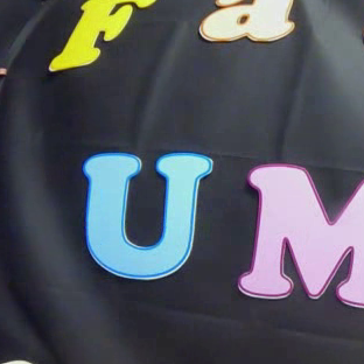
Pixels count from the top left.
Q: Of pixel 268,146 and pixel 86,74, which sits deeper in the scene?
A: The more distant is pixel 86,74.
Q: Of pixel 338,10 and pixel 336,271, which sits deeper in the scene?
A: The more distant is pixel 338,10.
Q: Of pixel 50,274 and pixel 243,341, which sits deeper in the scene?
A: The more distant is pixel 50,274.
